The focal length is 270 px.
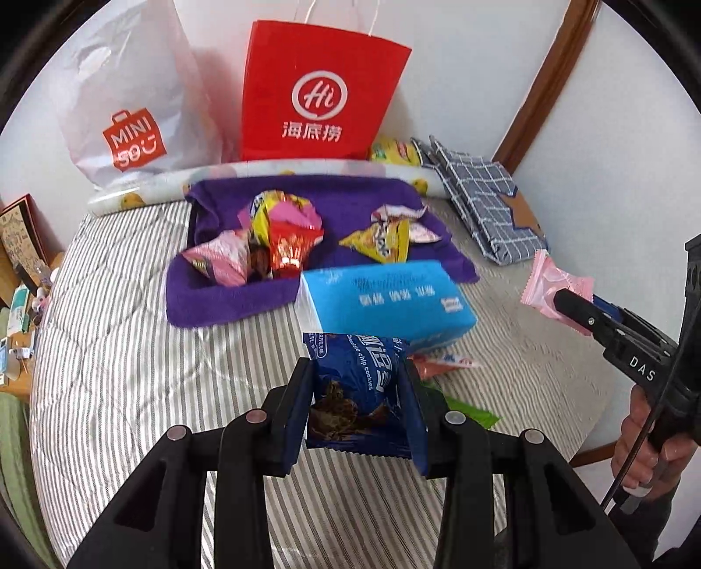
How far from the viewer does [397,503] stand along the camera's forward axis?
0.176m

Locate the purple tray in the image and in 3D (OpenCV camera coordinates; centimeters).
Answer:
(227, 302), at (-11.5, 0.4, 22.3)

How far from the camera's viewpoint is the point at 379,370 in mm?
109

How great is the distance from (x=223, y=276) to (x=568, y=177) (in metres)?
0.763

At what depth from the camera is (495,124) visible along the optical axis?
550 millimetres

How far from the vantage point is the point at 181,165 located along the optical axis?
0.986ft

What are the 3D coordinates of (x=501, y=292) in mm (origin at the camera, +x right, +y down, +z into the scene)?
(231, -10, 384)

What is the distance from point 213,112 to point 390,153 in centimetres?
34.6

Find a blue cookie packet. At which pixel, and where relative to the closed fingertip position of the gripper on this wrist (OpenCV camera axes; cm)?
(357, 385), offset (0.1, 0.0, -2.6)

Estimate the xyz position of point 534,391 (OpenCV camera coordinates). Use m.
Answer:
(0.233, 0.122, 0.282)

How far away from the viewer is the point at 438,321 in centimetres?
23.2

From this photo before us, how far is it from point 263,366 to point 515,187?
0.676m

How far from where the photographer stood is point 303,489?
16.9cm

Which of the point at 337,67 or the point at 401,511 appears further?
the point at 337,67

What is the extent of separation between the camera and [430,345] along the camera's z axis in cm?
24.7

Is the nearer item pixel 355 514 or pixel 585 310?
pixel 585 310

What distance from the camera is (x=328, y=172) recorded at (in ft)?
1.274

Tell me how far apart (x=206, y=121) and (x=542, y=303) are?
47.2cm

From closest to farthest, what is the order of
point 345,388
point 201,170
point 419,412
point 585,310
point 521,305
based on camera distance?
point 419,412 → point 345,388 → point 585,310 → point 201,170 → point 521,305
